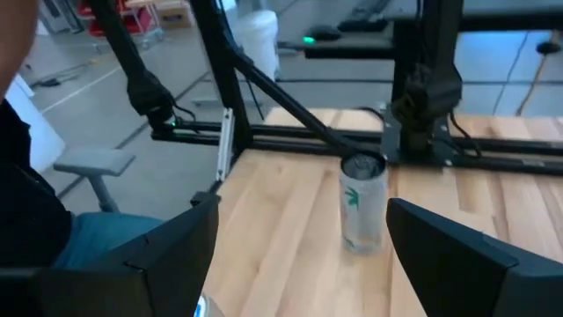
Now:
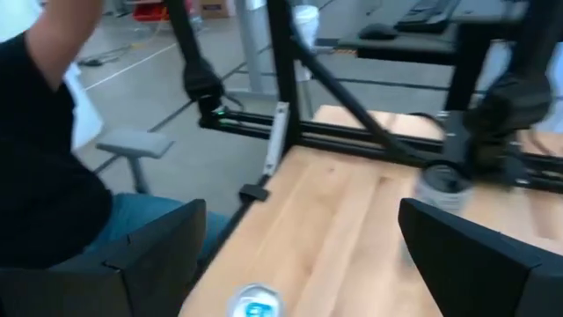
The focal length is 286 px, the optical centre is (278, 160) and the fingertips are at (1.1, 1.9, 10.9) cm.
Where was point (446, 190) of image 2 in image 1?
[363, 178]
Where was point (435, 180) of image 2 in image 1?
[353, 170]
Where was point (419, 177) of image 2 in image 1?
[340, 168]
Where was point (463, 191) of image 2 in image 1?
[378, 177]
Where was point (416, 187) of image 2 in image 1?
[339, 177]
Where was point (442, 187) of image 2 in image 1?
[360, 176]
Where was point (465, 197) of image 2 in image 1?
[382, 182]
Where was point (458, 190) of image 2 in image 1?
[374, 177]
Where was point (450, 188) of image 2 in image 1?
[369, 176]
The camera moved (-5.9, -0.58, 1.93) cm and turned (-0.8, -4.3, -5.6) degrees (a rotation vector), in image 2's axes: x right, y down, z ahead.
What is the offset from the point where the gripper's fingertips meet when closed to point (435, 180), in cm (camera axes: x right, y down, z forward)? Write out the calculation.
Match in image 1: (353, 170)
Lens distortion: small
Corrected for the turn = (353, 170) rotated by (0.8, 4.3, 5.6) degrees = (375, 175)
Parallax in x = 375 - 435 = -60 px
Pixels from centre = 375 - 278 = 97 px
Depth = (focal length * move right - pixels from centre * move ahead) / parallax = (286 * (-5.9) - 97 * 1.93) / (-60) = (-1687.4 - 187.21) / (-60) = -1874.61 / (-60) = 31.2 cm
Right of the camera: about 17.2 cm
Down from the camera: about 2.3 cm
Offset = (right, down, depth) - fingertips = (17.2, 2.3, 31.2) - (1.1, 1.9, 10.9) = (16.1, 0.4, 20.3) cm
Is that point where the fingertips would close? no
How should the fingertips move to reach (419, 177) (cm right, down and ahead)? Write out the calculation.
Match in image 1: (340, 168)
Lens distortion: small
Corrected for the turn = (340, 168) rotated by (0.8, 4.3, 5.6) degrees = (362, 171)
Parallax in x = 362 - 419 = -57 px
Pixels from centre = 362 - 278 = 84 px
Depth = (focal length * move right - pixels from centre * move ahead) / parallax = (286 * (-5.9) - 84 * 1.93) / (-57) = (-1687.4 - 162.12) / (-57) = -1849.52 / (-57) = 32.4 cm
Right of the camera = (x - centre x) * depth / focal length = (419 - 278) * 32.4 / 286 = 16.0 cm
Down from the camera = (y - centre y) * depth / focal length = (177 - 160) * 32.4 / 286 = 1.9 cm
Offset = (right, down, depth) - fingertips = (16.0, 1.9, 32.4) - (1.1, 1.9, 10.9) = (14.9, 0.0, 21.5) cm
Is that point where the fingertips would close? no
